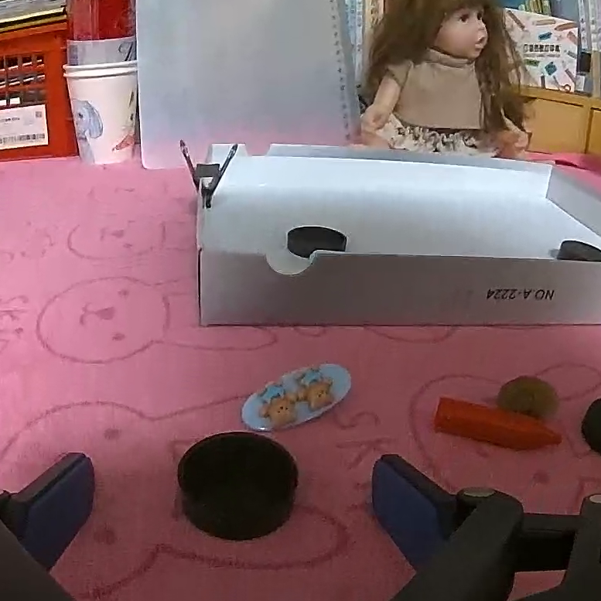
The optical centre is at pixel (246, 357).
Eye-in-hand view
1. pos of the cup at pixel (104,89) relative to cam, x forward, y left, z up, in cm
(50.7, 12.5, 22.2)
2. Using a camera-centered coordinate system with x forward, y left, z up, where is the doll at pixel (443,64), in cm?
(53.3, -21.6, 27.0)
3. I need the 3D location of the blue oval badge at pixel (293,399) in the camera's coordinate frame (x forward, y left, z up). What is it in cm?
(19.4, -1.9, -2.6)
